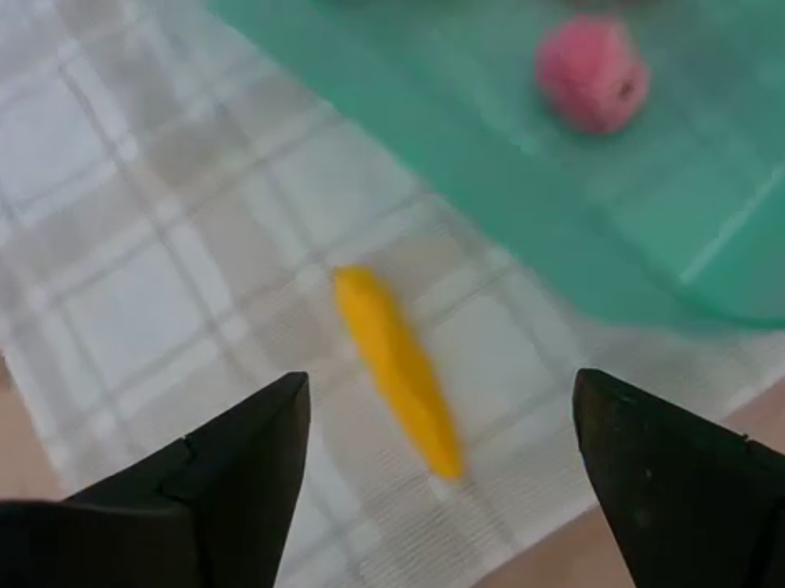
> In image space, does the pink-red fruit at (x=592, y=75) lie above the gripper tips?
yes
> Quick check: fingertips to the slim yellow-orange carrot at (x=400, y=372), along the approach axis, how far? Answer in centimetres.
3.6 cm
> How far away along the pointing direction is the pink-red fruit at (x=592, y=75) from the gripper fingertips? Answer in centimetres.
6.3 cm
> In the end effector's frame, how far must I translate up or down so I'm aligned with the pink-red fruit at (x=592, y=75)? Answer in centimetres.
6.4 cm up
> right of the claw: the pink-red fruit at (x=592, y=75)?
yes
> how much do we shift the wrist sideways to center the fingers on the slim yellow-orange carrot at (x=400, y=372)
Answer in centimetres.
0.5 cm to the left
